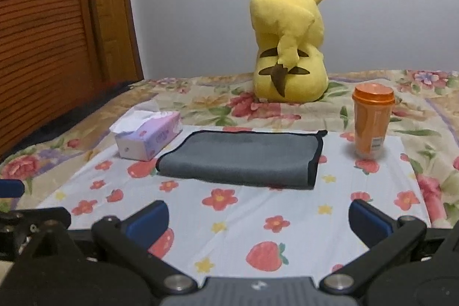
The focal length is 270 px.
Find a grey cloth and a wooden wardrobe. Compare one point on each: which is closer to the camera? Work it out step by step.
Grey cloth: at (280, 159), depth ≈ 49.6 cm
Wooden wardrobe: at (40, 53), depth ≈ 69.8 cm
Compare the depths: 49.6 < 69.8
Closer: grey cloth
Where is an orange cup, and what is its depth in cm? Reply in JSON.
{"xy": [372, 99], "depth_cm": 44.5}
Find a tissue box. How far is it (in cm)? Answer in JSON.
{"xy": [140, 144], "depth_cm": 53.9}
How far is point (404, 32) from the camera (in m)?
1.524
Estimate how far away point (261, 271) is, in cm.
30.1
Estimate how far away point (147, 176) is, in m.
0.502
